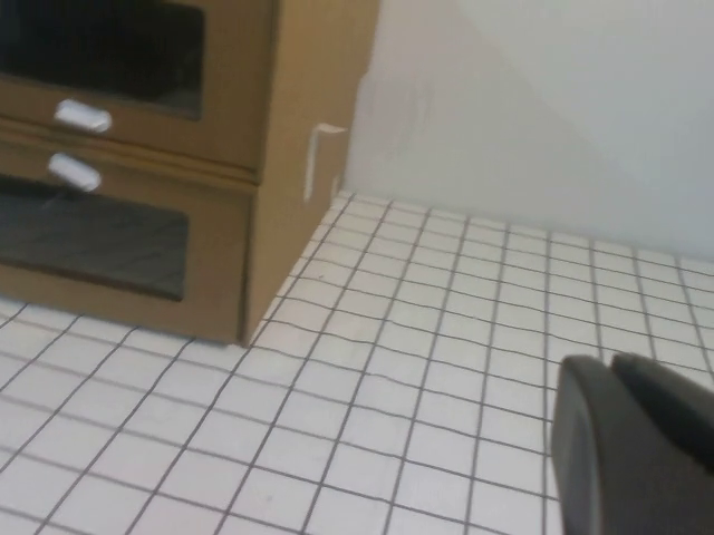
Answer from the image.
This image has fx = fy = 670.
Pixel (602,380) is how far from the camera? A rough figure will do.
~10 centimetres
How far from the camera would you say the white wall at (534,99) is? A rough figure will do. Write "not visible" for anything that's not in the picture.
~73 centimetres
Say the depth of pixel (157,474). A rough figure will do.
~43 centimetres
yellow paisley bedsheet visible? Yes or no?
No
